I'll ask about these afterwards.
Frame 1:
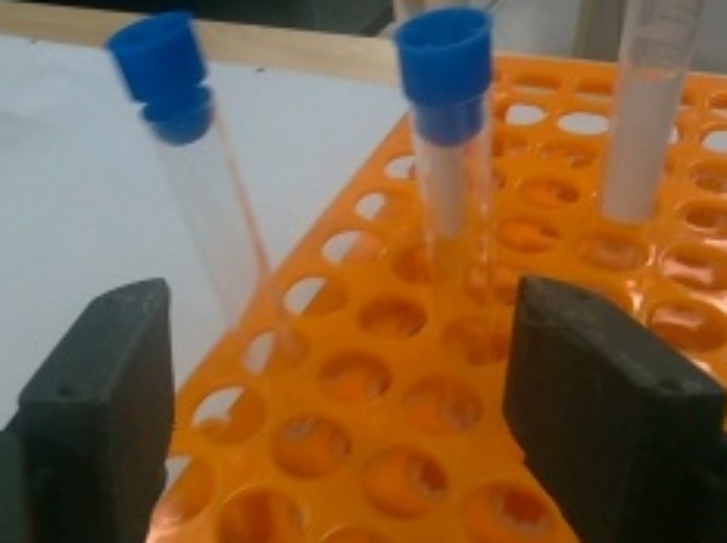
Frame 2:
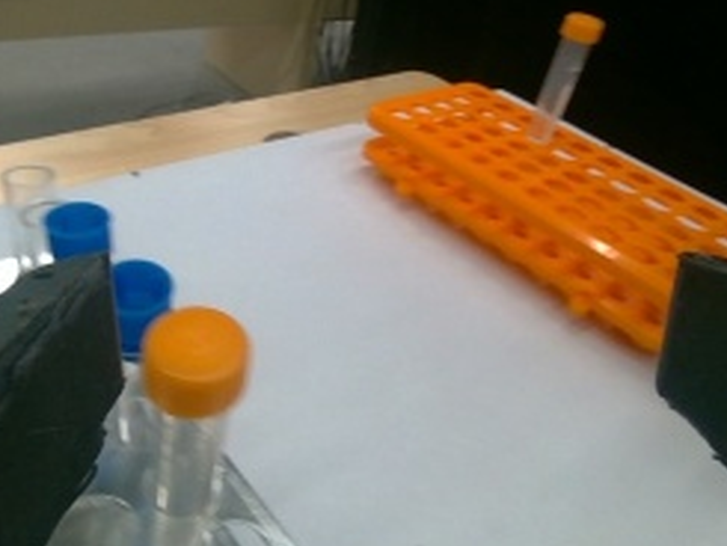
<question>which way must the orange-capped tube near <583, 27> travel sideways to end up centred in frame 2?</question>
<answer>Left.</answer>
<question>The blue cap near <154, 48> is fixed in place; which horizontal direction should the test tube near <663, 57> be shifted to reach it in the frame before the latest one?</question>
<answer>Left.</answer>
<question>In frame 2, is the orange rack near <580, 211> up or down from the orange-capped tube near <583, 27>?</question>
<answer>Down.</answer>
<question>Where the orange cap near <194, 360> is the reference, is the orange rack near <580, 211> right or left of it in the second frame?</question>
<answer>Right.</answer>
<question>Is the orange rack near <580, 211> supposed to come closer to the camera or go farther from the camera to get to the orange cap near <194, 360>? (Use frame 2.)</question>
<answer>Closer.</answer>
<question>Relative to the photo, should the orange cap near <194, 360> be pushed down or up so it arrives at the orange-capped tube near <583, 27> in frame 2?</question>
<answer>Up.</answer>
